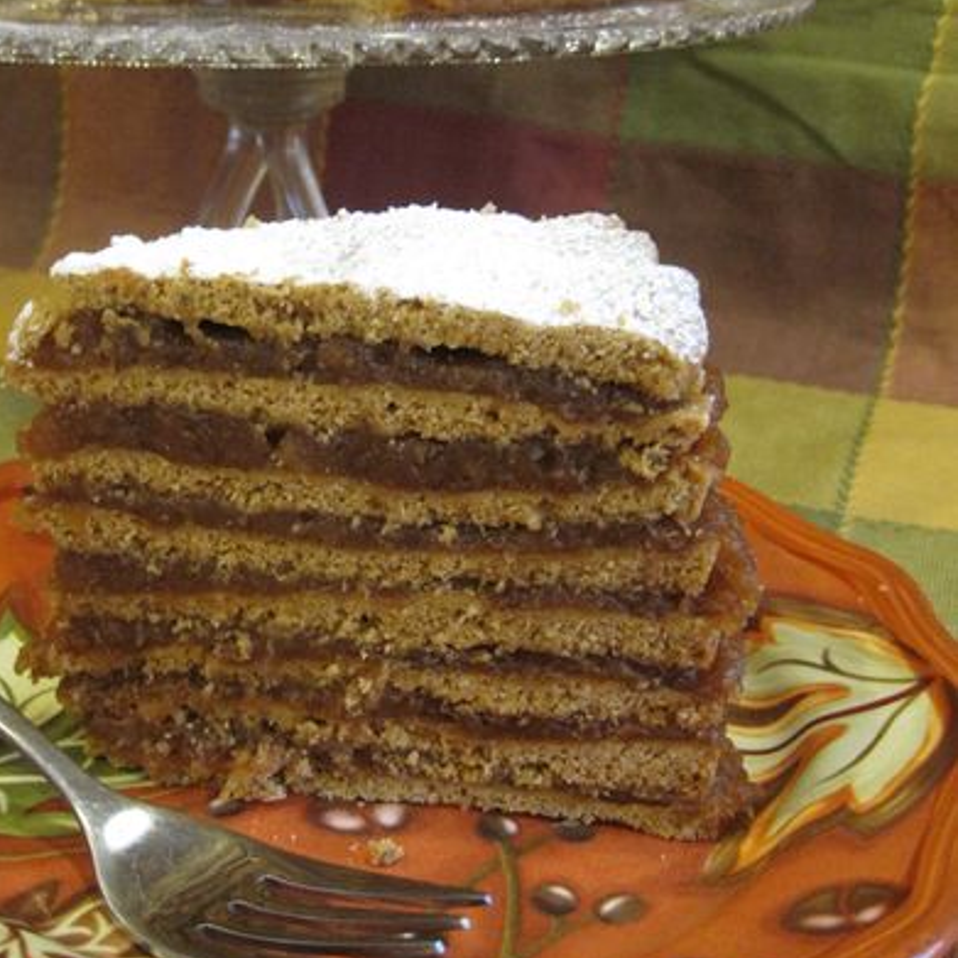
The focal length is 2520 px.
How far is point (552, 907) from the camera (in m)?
0.375
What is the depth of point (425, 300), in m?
0.384
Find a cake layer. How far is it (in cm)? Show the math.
Pixel: (417, 682)
Edges: (25, 657), (726, 701)
Span in the image = √((726 - 25)² + (701 - 657)²) = 702 px
Physical span ≈ 11.5 cm
Depth = focal length × physical span / span in the image = 2520 × 11.5 / 702 = 41.3 cm
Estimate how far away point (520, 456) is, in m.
0.394
